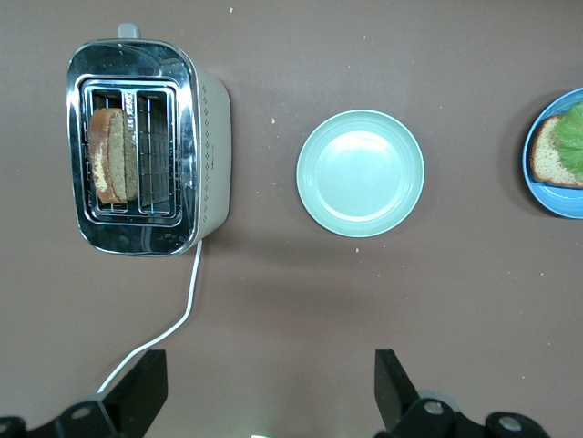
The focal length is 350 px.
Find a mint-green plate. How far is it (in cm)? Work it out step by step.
Pixel: (361, 169)
Opposite edges: (297, 173), (424, 173)
Size in the image = 424 - 297 = 127 px
Actual size ~ 19.8 cm
Distance = focal length * actual size / size in the image = 350 * 19.8 / 127 = 54.6 cm
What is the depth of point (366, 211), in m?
0.577
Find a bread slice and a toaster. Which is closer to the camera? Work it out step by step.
Bread slice: at (547, 168), depth ~ 53.9 cm
Toaster: at (175, 105), depth ~ 39.3 cm
Depths: 39.3 < 53.9
Closer to the camera: toaster
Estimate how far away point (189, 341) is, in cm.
64.6
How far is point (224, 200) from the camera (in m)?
0.550
